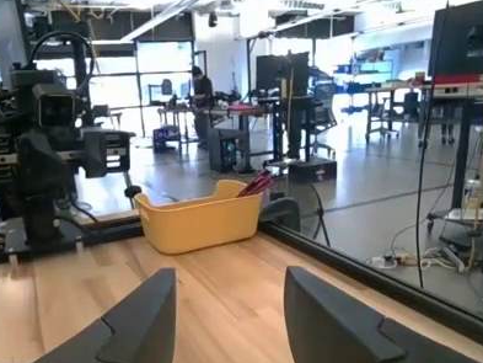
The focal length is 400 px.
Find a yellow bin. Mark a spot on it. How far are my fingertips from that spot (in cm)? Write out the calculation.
Where the fingertips would meet: at (233, 282), depth ≈ 10.9 cm
Yellow bin: at (203, 223), depth ≈ 63.3 cm
Ahead = object depth - fingertip depth = 63.3 - 10.9 = 52.4 cm
Right of the fingertips ≈ 0.2 cm
Down from the fingertips ≈ -0.5 cm
Straight-line distance = sqrt(ahead^2 + right^2 + down^2) = sqrt(52.4^2 + 0.2^2 + (-0.5)^2) = 52.4 cm
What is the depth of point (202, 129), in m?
5.331
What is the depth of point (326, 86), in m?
5.040
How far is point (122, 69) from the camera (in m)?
4.891
